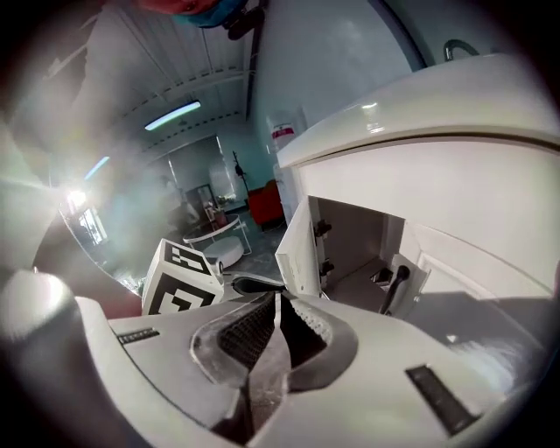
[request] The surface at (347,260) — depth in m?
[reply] 0.54 meters
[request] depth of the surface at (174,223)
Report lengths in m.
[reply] 2.40 meters
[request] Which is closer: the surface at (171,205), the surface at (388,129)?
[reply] the surface at (388,129)
